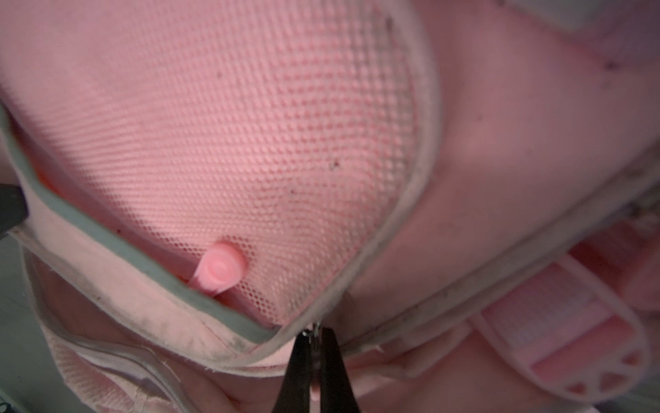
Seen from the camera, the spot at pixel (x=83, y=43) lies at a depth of 6.9 centimetres.
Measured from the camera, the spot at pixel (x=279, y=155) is 6.0 centimetres away.
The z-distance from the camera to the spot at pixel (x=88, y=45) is 6.9 centimetres.
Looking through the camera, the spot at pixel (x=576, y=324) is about 8.2 centimetres away.
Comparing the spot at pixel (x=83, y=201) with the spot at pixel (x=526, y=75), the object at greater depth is the spot at pixel (x=83, y=201).
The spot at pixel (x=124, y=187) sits 8.1 centimetres from the camera.
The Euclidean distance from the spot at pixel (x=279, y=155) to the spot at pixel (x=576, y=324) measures 11.6 centimetres.
